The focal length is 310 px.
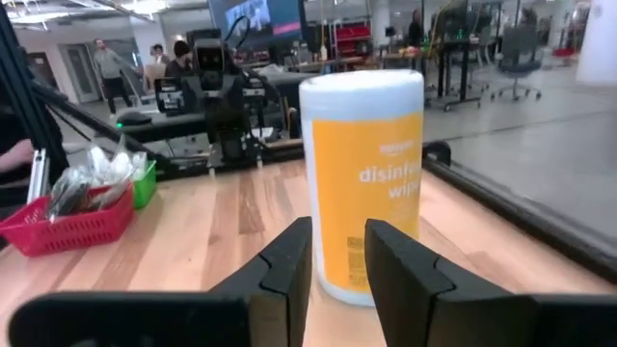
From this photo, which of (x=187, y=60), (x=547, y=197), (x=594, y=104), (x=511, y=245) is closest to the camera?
(x=511, y=245)

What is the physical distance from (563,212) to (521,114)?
2.665 metres

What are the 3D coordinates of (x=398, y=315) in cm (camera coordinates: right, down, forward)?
(2.2, 3.4, 7.5)

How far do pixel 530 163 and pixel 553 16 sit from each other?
10.186ft

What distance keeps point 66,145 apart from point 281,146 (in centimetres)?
47.0

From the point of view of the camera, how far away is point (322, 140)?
0.831ft

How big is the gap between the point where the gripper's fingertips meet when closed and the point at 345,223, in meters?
0.169

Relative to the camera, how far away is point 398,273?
0.244 feet

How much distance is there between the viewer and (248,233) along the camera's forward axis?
459mm

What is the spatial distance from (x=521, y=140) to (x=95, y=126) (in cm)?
376.6

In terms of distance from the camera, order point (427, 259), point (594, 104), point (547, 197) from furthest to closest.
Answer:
point (594, 104) > point (547, 197) > point (427, 259)

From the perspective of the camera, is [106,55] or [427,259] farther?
[106,55]

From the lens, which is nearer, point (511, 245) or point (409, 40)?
point (511, 245)

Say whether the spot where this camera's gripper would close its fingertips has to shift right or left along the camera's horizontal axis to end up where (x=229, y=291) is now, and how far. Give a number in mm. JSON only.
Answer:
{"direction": "left", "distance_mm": 25}

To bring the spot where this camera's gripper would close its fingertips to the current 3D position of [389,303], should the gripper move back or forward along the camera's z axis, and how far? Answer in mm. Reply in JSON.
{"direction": "back", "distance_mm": 28}

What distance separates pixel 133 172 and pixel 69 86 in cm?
457.7

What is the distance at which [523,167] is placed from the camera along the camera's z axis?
2676 millimetres

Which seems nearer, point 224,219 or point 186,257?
point 186,257

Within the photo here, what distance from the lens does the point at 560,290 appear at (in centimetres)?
30.3

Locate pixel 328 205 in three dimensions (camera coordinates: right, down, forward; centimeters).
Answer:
(1.6, 2.7, 27.7)

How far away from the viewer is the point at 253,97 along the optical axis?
0.552 m

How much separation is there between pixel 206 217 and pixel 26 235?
240 mm

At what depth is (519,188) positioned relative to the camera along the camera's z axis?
7.708 ft

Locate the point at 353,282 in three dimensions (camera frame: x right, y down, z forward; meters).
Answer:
(0.041, 0.102, 0.297)

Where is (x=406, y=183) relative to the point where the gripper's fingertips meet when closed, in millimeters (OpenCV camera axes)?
(71, -11, 154)

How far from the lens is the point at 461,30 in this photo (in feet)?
14.806

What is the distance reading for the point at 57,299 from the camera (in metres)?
0.035
